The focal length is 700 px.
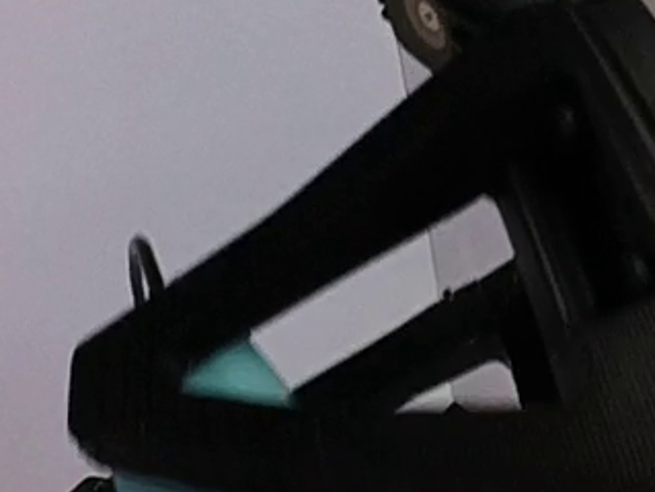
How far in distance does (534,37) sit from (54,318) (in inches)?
17.70

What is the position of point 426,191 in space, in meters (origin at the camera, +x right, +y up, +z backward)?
(0.012, 0.006, -0.083)

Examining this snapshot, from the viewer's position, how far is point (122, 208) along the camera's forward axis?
1.651 feet

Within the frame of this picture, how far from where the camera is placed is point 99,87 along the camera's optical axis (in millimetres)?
480

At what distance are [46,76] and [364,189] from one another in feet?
1.414

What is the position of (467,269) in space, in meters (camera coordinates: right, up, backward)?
(0.162, -0.029, -0.804)

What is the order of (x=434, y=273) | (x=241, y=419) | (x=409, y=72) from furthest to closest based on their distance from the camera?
(x=434, y=273) → (x=409, y=72) → (x=241, y=419)

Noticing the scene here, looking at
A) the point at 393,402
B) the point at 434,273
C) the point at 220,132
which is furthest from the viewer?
the point at 434,273

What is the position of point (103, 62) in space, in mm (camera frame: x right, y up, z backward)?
(-165, 131, -482)

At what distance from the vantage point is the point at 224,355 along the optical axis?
0.088 meters

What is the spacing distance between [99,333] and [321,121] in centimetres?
59.2

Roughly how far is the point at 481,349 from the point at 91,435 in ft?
0.246

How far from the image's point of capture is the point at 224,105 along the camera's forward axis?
0.572m

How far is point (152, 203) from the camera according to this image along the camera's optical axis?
525 millimetres

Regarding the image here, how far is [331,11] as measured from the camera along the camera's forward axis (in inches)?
26.35

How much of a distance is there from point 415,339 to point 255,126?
1.615 feet

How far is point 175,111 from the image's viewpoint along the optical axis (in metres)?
0.535

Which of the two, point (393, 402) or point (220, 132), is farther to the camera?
point (220, 132)

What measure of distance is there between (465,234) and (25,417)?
51.7cm

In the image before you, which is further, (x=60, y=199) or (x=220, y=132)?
(x=220, y=132)

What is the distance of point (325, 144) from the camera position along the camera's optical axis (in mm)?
673

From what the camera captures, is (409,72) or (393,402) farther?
(409,72)

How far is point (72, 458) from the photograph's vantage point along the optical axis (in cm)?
47.7
